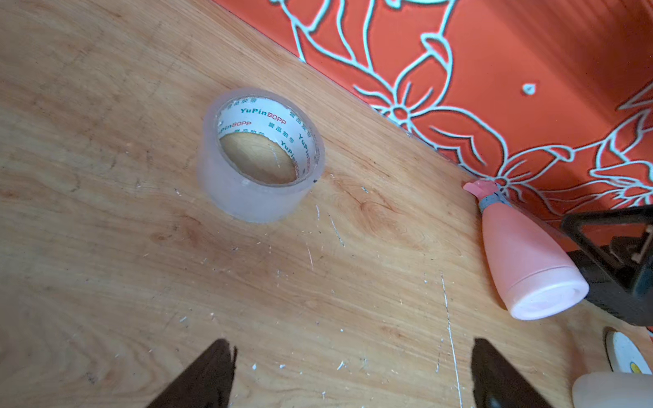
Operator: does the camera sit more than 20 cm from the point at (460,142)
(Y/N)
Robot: Y
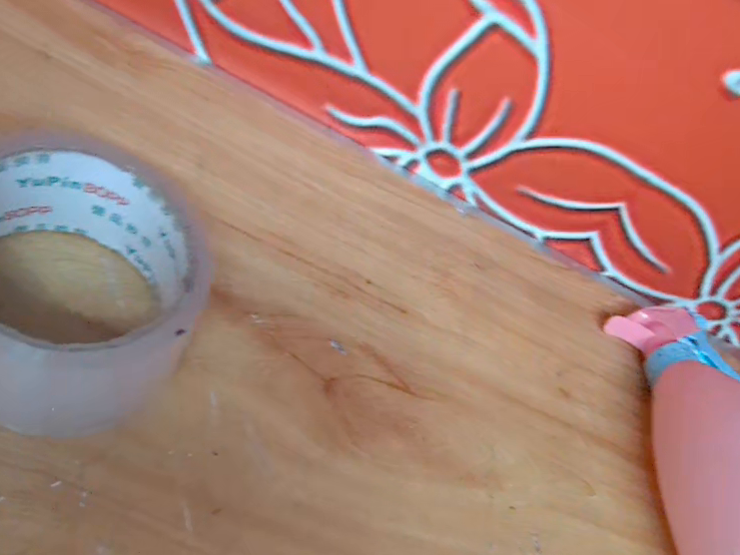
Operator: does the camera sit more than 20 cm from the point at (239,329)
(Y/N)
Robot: Y
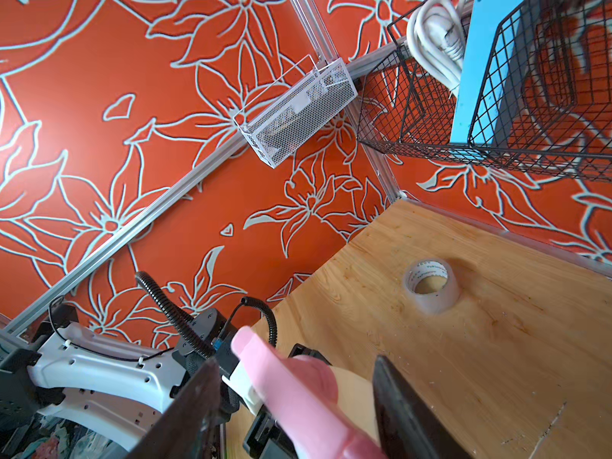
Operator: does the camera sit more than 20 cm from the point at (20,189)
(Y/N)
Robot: Y
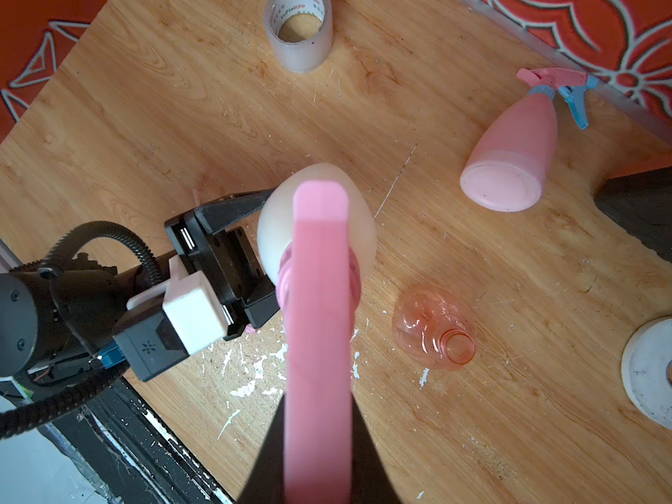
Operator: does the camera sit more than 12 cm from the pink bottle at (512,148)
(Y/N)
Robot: Y
